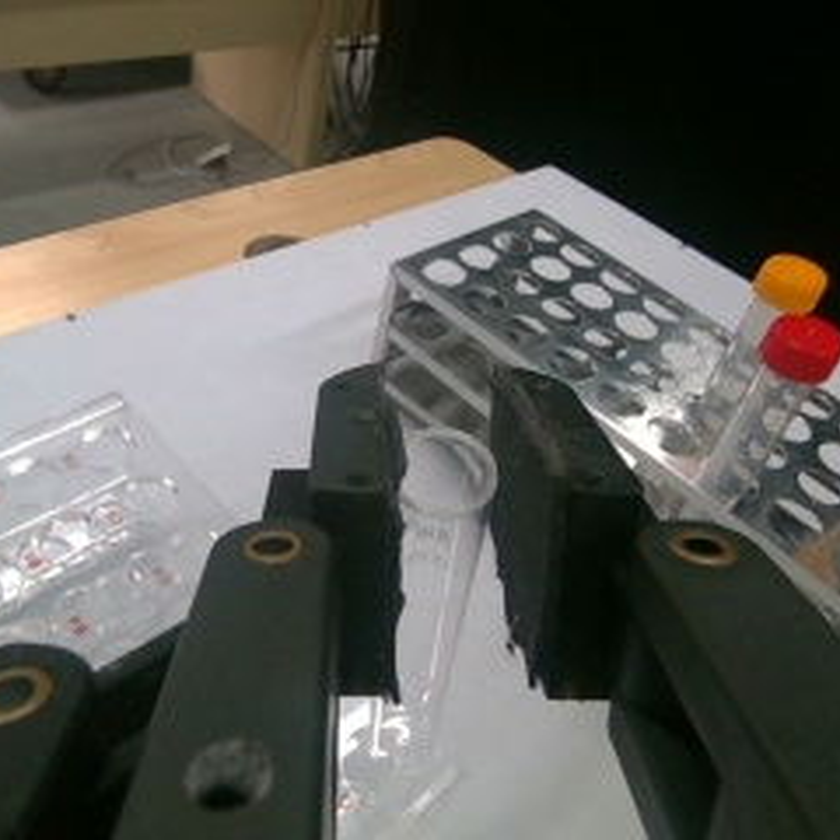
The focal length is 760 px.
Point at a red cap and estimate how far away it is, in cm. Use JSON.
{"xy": [799, 348], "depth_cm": 21.6}
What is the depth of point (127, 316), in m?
0.386
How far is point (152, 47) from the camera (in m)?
1.564
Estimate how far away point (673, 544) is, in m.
0.073
